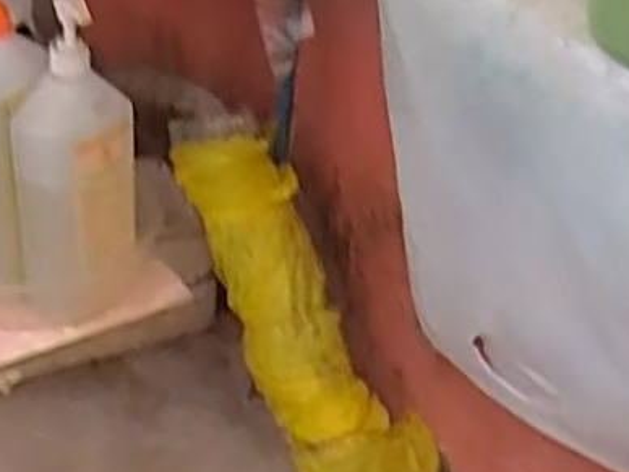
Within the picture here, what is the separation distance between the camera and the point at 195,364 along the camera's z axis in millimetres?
1125

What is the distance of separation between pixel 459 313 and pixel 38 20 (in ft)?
1.57

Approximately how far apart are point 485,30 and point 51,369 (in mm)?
696

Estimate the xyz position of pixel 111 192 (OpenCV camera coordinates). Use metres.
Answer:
(-0.163, -0.035, 0.829)

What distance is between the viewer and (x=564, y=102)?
57.3cm

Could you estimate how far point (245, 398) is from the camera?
3.548 ft

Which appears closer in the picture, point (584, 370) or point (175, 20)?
point (584, 370)

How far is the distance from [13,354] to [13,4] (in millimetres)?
305

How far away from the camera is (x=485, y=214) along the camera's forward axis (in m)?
0.68

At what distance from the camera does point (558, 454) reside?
88.2 cm

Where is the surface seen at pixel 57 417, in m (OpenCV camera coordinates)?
(-0.270, 0.192, 1.077)

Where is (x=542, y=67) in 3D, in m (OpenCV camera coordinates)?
(0.131, -0.097, 0.576)

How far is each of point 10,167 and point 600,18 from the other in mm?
460

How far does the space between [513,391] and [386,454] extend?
25.2 cm

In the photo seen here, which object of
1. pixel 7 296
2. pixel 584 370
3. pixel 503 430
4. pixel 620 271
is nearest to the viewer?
pixel 620 271

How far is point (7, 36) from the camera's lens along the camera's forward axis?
79.7 cm

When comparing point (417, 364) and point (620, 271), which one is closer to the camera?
point (620, 271)

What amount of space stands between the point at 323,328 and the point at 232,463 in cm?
19.9

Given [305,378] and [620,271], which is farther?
[305,378]

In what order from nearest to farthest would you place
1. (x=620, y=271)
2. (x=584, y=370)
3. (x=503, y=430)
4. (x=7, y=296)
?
(x=620, y=271), (x=584, y=370), (x=7, y=296), (x=503, y=430)

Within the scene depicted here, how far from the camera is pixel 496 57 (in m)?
0.61

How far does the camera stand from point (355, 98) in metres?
0.86

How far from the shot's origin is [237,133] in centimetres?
90.5
